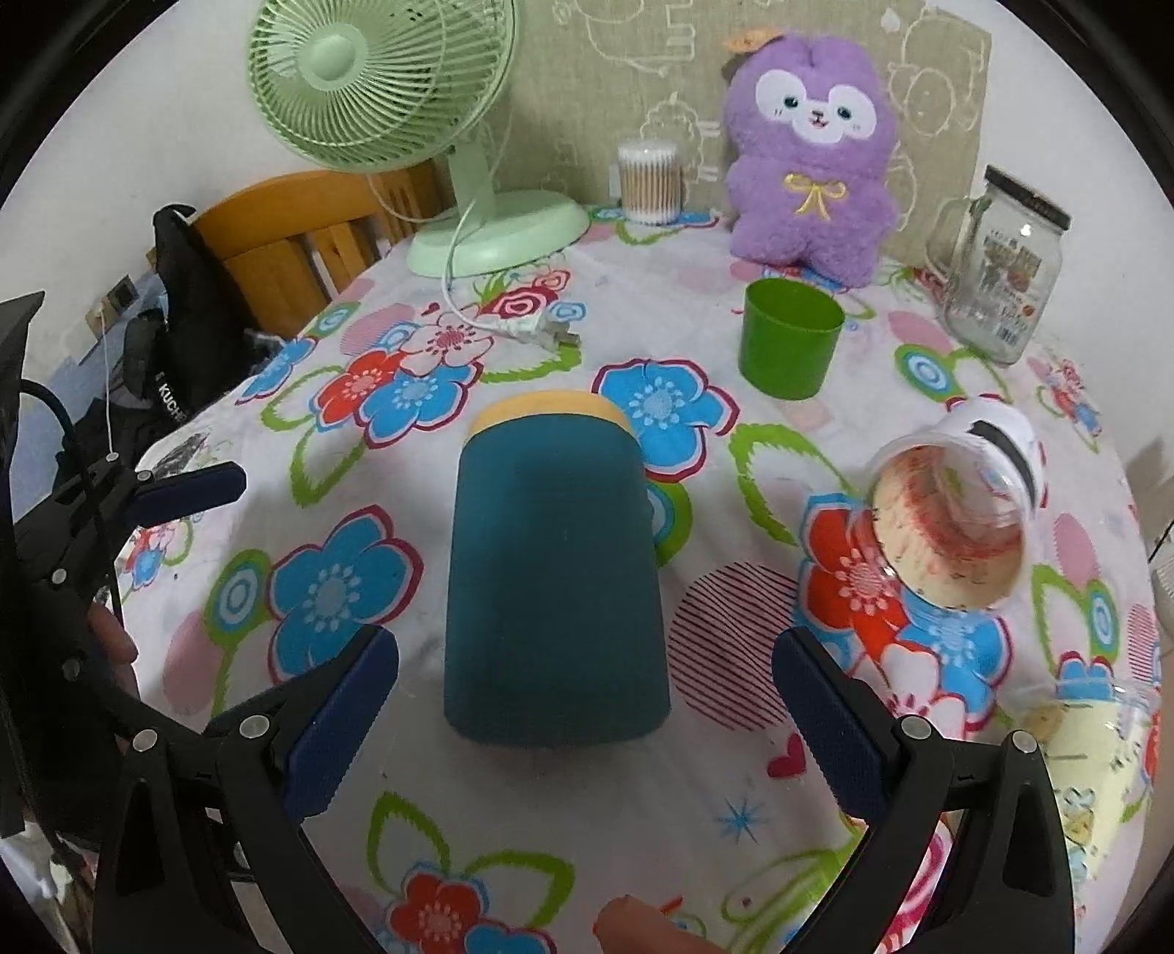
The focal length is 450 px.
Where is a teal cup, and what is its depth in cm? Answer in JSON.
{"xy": [554, 579], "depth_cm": 11.7}
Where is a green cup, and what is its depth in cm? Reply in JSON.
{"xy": [789, 338], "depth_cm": 18.6}
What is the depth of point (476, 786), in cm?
13.1
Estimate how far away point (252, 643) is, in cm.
16.7
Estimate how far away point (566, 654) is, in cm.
10.7
